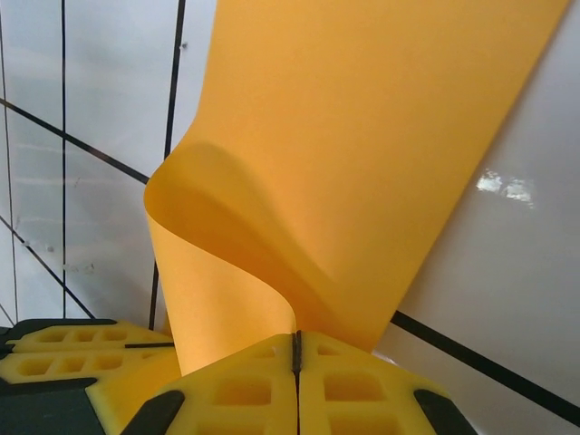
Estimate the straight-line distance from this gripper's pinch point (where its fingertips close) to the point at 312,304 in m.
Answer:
0.015

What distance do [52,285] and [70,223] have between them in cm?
6.7

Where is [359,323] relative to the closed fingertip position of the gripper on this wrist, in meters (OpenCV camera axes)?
(0.017, -0.006, 0.005)

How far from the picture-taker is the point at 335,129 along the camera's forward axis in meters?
0.093

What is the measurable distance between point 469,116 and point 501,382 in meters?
0.060

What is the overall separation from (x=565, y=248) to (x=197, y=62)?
0.120m

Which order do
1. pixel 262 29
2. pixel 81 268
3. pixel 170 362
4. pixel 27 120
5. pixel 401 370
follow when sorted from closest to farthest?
1. pixel 401 370
2. pixel 262 29
3. pixel 170 362
4. pixel 81 268
5. pixel 27 120

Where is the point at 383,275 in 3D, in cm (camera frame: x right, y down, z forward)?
(2.4, 1.4, 9.2)

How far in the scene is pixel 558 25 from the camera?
0.214 ft

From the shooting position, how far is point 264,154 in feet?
0.354

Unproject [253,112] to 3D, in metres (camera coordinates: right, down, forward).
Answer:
(-0.011, -0.033, 0.108)

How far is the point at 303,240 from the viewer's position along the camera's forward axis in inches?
4.05

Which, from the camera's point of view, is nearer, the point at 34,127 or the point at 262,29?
the point at 262,29

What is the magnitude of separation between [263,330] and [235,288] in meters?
0.015

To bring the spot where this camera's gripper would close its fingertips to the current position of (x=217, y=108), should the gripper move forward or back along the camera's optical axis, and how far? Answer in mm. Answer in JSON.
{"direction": "forward", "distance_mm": 24}

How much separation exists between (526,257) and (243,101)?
0.085 m

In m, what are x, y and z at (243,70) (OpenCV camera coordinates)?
(-0.014, -0.046, 0.108)

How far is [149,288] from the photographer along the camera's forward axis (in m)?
0.168

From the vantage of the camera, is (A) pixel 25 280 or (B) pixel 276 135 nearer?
(B) pixel 276 135

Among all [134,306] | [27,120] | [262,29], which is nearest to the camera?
[262,29]

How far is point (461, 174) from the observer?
0.258 feet

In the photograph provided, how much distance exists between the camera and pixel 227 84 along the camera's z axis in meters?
0.113

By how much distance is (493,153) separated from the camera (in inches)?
2.93

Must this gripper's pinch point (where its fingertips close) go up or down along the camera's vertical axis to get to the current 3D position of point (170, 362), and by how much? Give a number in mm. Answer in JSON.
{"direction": "down", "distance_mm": 23}

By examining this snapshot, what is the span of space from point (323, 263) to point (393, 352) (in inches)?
1.18

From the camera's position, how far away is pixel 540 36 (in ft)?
0.220

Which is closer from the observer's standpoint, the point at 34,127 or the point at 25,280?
the point at 34,127
